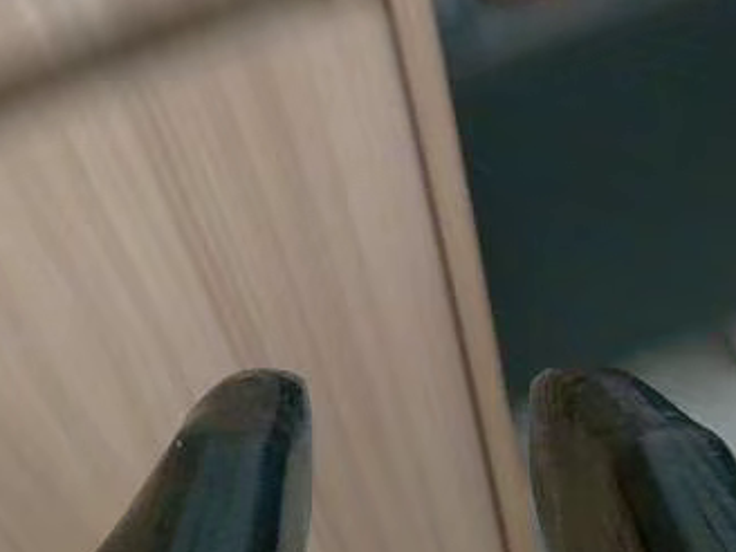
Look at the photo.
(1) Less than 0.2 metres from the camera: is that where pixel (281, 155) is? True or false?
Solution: False.
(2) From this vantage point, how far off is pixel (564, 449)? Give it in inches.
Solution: Roughly 3.5 inches from the viewpoint.
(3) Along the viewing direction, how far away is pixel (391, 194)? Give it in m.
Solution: Around 0.385 metres.
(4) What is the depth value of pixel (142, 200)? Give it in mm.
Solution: Depth: 349 millimetres.
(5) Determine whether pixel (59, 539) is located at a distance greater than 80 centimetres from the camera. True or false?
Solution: False.
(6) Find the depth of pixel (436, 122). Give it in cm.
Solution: It's about 37.2 centimetres away.
